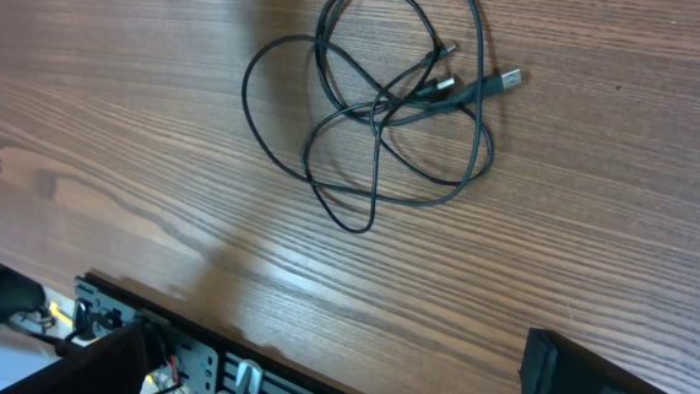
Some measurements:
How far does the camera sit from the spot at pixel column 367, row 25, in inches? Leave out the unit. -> 12.8
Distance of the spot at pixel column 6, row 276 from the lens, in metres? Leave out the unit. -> 1.883
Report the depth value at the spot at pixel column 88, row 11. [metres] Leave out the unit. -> 0.437
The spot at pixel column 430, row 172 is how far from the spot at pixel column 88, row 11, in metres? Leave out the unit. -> 0.419
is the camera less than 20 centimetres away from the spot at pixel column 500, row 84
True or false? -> False
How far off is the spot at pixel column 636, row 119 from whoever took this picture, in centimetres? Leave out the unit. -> 27.0
